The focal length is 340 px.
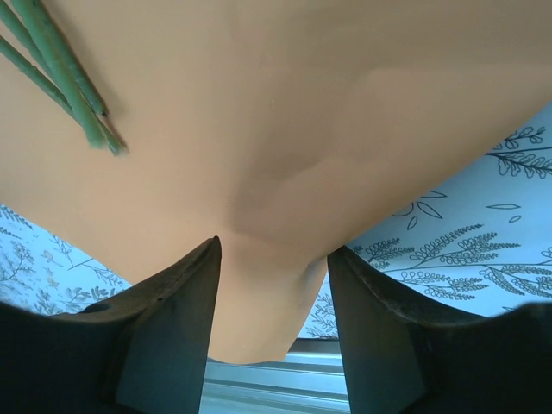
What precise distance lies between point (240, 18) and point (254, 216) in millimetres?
79

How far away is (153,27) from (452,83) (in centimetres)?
10.3

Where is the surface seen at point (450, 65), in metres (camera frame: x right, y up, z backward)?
(0.048, 0.039, -0.094)

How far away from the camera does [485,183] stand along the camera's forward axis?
11.0 cm

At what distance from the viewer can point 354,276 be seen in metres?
0.103

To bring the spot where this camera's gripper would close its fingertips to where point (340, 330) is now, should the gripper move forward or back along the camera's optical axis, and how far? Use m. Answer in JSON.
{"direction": "back", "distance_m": 0.024}

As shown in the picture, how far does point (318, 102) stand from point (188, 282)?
0.234 ft

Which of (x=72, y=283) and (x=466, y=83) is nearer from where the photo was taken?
(x=466, y=83)

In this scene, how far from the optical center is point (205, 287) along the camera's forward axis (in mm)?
120

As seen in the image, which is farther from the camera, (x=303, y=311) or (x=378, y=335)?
(x=303, y=311)

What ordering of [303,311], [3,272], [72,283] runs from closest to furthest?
[303,311]
[72,283]
[3,272]

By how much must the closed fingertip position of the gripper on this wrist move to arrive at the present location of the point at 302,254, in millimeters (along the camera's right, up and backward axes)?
(13, -3, -4)

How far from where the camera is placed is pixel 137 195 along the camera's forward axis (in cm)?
18.0

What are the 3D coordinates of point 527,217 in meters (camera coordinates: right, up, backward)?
(0.083, -0.004, -0.111)

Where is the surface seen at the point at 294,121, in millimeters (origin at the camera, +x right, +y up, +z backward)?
(6, 30, -121)

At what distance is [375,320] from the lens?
3.18 inches

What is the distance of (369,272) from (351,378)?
3.4cm

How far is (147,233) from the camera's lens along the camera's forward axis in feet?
0.642

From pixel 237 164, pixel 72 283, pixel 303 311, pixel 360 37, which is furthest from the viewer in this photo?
pixel 72 283

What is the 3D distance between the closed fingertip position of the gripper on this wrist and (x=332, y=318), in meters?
0.058

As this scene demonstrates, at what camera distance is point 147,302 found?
3.17 inches

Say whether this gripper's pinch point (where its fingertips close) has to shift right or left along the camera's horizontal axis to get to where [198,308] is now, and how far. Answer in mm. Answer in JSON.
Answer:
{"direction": "left", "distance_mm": 24}

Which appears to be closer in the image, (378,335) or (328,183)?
(378,335)

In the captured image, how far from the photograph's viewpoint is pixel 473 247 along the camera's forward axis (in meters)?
0.124

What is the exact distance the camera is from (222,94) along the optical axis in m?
0.126

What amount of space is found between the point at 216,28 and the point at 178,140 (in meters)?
0.051

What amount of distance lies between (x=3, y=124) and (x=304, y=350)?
21.7 cm
